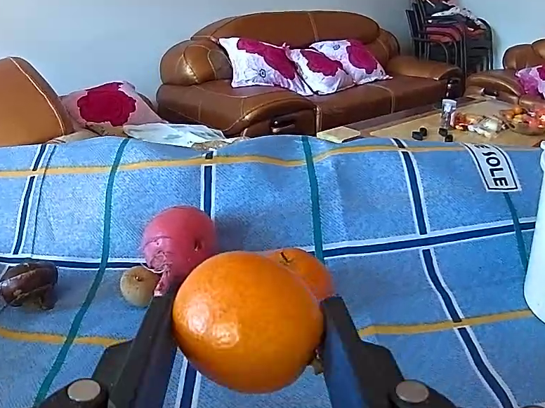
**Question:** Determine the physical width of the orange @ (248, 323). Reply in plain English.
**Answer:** Width-wise, the orange @ (248, 323) comes in at 38 mm.

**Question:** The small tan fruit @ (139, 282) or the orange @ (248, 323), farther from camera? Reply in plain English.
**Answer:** Of the small tan fruit @ (139, 282) and the orange @ (248, 323), the more remote from the camera is the small tan fruit.

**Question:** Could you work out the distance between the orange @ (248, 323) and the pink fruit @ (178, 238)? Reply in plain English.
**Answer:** The pink fruit @ (178, 238) lies at a distance from the orange @ (248, 323) of about 171 mm.

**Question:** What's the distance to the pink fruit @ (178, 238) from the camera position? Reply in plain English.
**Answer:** The pink fruit @ (178, 238) has a depth from the camera of 265 mm.

